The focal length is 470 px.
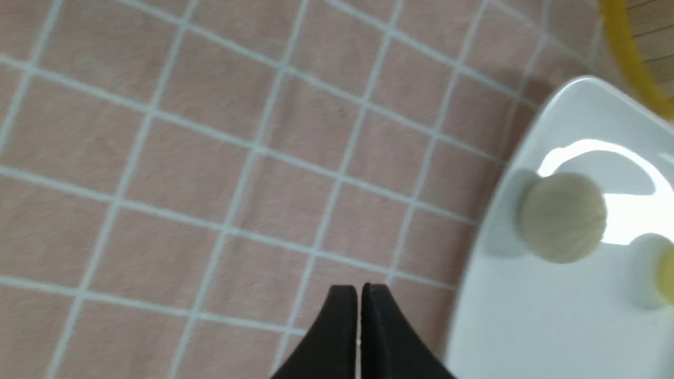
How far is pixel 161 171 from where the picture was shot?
0.21 metres

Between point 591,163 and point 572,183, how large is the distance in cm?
6.3

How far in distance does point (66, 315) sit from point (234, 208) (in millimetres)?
81

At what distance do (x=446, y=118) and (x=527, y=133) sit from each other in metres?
0.05

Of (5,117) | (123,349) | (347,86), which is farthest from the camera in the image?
(347,86)

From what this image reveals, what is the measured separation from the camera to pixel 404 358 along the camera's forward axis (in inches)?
3.22

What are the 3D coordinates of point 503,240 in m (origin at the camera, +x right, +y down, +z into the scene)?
(0.098, 0.027, 0.286)

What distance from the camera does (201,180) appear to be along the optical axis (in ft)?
0.71

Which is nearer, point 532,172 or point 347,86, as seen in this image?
point 347,86

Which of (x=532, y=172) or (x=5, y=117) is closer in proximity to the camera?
(x=5, y=117)

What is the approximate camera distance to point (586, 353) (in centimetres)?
32.4

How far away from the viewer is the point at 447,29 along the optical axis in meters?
0.27

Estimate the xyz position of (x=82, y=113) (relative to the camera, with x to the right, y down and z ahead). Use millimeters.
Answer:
(-106, -34, 197)

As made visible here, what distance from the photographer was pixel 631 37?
0.30 m

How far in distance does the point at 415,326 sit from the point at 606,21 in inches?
9.24

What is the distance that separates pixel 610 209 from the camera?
1.069 ft

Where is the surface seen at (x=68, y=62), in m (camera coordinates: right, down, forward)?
(-0.110, -0.054, 0.195)

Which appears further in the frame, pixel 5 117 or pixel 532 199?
pixel 532 199

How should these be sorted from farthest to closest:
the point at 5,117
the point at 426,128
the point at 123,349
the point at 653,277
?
the point at 653,277, the point at 426,128, the point at 123,349, the point at 5,117

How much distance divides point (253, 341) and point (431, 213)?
0.12m

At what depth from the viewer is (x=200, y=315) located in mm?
220

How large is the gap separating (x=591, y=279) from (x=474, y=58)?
169 mm

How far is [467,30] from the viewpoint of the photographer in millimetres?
275
